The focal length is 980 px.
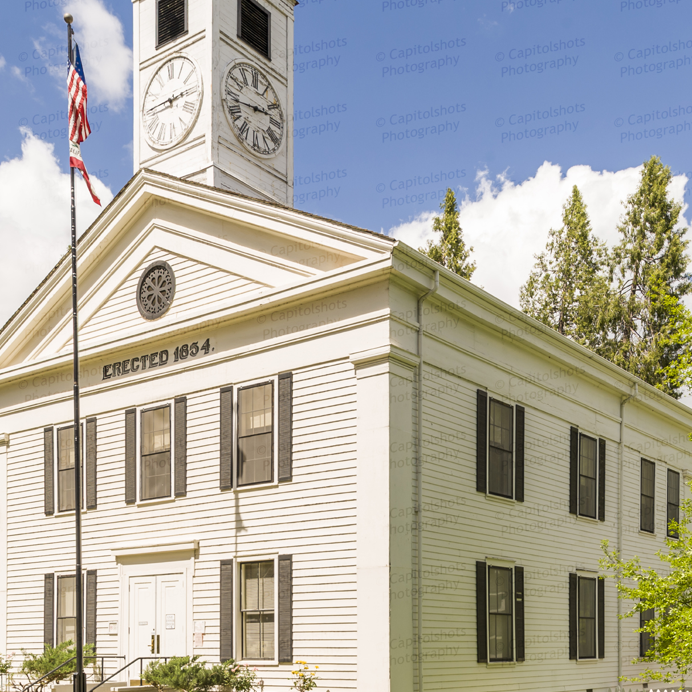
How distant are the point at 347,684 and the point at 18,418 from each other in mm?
11678

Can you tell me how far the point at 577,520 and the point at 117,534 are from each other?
10408mm

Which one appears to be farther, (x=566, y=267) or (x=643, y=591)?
(x=566, y=267)

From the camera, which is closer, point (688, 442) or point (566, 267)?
point (688, 442)

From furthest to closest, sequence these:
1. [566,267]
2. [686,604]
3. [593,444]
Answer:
[566,267]
[593,444]
[686,604]

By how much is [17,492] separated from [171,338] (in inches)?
257

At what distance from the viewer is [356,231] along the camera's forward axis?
56.1 ft

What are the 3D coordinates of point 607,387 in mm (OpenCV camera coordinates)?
(6536, 1044, 24774)

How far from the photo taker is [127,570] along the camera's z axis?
2036cm

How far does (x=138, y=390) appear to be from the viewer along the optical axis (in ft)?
68.6

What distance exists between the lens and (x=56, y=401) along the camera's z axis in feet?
74.9

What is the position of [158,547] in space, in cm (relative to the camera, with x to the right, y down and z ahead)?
(-375, 402, 1962)

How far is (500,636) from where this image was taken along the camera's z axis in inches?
754

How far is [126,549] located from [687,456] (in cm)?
1763

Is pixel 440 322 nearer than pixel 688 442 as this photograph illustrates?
Yes

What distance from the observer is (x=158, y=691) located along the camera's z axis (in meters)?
17.7

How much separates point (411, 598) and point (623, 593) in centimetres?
475

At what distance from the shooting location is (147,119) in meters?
25.5

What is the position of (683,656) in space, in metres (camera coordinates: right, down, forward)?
(5.28, 4.86, 15.62)

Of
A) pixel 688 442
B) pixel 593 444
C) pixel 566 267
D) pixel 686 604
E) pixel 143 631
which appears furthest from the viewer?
pixel 566 267

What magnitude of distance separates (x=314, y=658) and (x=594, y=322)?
28629 mm

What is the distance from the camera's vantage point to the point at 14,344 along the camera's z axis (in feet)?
79.4

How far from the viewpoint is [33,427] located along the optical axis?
23.4 meters
